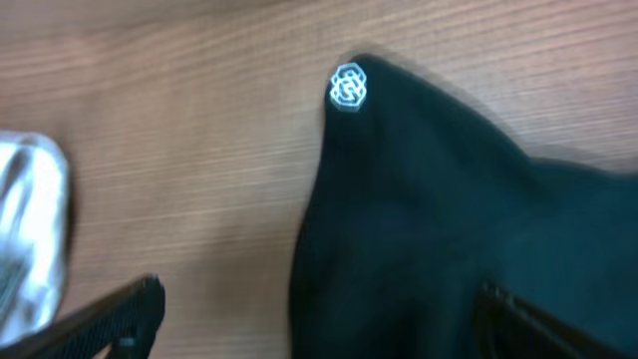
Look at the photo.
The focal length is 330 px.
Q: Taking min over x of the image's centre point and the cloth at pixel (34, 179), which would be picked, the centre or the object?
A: the object
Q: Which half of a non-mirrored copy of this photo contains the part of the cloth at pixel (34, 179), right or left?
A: left
